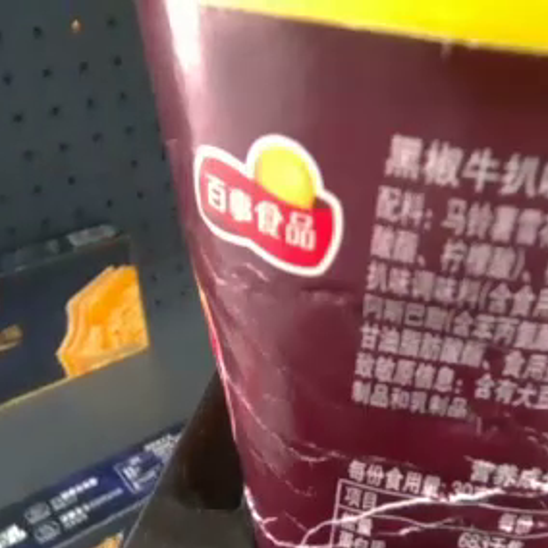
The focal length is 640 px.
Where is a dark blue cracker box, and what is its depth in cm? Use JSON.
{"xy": [22, 319], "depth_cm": 44.2}
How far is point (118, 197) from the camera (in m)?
0.489
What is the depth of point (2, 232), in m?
0.437
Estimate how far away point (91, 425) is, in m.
0.469
